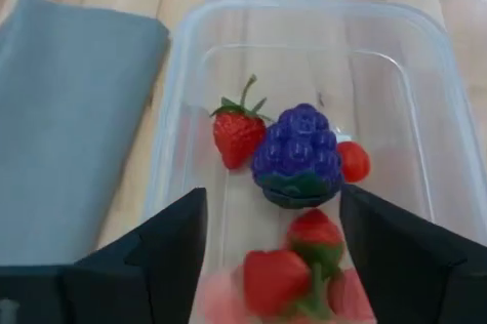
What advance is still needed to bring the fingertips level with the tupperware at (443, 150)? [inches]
4.2 inches

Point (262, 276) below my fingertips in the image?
yes

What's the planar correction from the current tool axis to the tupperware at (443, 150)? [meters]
right: 0.123 meters, then down: 0.023 meters

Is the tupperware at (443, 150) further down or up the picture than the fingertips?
up

